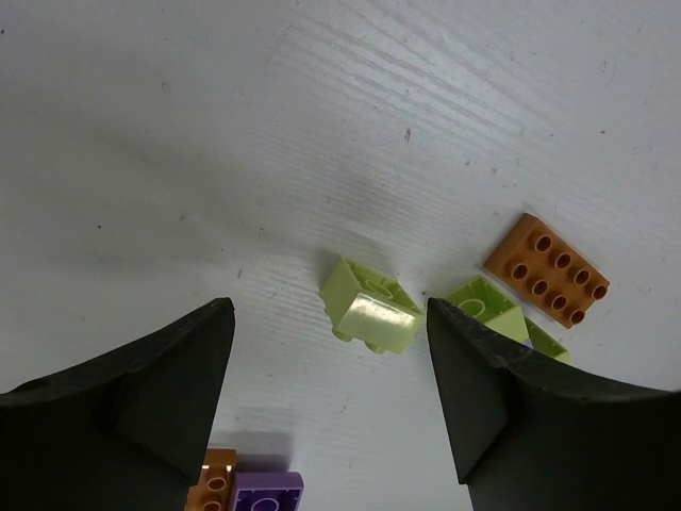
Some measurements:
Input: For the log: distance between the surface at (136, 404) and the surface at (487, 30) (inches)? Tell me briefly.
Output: 6.6 inches or so.
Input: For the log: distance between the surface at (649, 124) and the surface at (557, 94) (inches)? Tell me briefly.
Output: 2.1 inches or so.
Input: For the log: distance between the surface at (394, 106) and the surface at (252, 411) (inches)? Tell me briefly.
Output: 6.0 inches or so.
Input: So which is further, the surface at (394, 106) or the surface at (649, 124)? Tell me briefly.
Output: Probably the surface at (649, 124).
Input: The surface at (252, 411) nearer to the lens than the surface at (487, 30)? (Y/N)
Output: N
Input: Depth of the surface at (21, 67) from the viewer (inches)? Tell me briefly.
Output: The surface at (21, 67) sits about 5.1 inches away.
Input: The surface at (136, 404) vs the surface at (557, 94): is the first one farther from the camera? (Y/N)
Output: N
